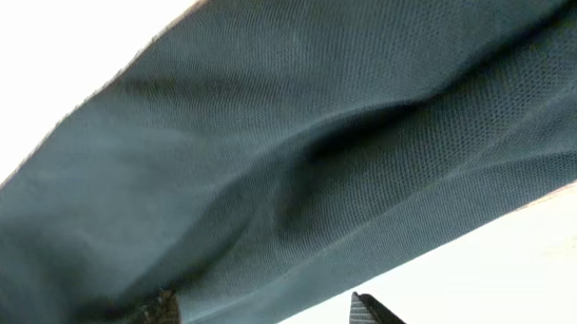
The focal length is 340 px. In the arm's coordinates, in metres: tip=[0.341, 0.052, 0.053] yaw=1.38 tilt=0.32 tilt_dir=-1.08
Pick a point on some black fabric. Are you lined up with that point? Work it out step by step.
Black fabric: at (249, 198)
Spot straight below the gripper: (311, 177)
Offset right in the image: about -0.024 m
Offset up in the image: about -0.008 m
Image right, in the arm's axes = (cos(yaw), sin(yaw)) = (cos(1.38), sin(1.38)) = (0.190, 0.982)
Image up, in the arm's axes = (-sin(yaw), cos(yaw)) = (-0.982, 0.190)
Move = offset right * image right + offset up * image up = -0.024 * (0.190, 0.982) + (-0.008) * (-0.982, 0.190) = (0.003, -0.025) m
New position = tip + move = (0.341, 0.052) + (0.003, -0.025) = (0.344, 0.027) m
Length of the move = sqrt(0.003^2 + (-0.025)^2) = 0.025 m
Lined up (within 0.02 m)? 0.025 >= 0.02, so no
